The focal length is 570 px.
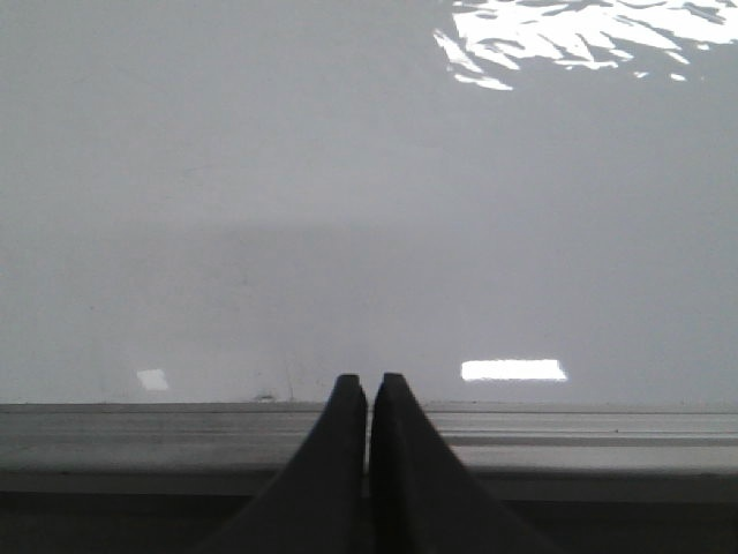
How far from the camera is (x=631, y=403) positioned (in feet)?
0.565

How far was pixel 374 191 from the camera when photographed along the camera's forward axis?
0.612 feet

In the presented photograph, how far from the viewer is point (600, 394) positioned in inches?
6.83

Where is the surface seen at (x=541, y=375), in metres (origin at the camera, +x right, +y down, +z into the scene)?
(0.053, 0.037, 0.175)

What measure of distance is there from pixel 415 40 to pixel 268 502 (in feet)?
0.519

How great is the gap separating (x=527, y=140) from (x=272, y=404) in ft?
0.389

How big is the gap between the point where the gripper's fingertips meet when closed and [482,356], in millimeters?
72

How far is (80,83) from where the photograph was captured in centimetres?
20.3

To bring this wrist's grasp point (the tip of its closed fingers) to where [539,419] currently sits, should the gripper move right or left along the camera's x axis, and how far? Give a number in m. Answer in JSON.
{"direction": "right", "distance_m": 0.052}

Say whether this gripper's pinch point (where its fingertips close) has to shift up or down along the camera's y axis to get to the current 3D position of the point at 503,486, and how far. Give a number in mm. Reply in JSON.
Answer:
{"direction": "down", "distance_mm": 38}

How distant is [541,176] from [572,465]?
0.289 feet

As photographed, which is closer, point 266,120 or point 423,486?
point 423,486

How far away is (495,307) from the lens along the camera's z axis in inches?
7.04

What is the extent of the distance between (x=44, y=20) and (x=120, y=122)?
0.160ft

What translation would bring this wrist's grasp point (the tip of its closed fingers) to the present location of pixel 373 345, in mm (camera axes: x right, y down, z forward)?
(1, -3, 67)

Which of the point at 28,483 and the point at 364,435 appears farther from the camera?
the point at 28,483

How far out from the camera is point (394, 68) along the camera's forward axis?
0.189 meters

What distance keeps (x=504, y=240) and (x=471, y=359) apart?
3.9 centimetres

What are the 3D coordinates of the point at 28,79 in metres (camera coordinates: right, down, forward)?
(-0.122, -0.062, 0.205)

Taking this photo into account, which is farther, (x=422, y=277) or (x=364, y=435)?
(x=422, y=277)

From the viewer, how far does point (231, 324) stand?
19.0 centimetres

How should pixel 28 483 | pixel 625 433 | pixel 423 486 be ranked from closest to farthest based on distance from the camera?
pixel 423 486 < pixel 625 433 < pixel 28 483

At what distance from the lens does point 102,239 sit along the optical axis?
0.197m

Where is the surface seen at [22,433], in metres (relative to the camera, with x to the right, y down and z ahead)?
(-0.118, 0.061, 0.195)

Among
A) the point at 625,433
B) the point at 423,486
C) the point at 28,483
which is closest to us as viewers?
the point at 423,486

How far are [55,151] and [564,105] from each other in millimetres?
174

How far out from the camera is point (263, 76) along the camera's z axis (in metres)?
0.194
